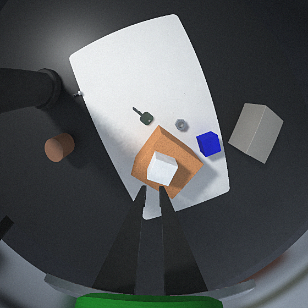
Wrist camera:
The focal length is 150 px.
For this image, determine the depth of the cylinder at (59,147).
Around 23.8 cm
For this image, determine the depth of the bolt at (78,93).
Around 24.2 cm
For this image, determine the depth of the block at (161,169).
Around 18.8 cm
For this image, determine the depth of the nut at (182,126).
Around 27.4 cm
For this image, determine the depth of the key at (145,117).
Around 27.0 cm
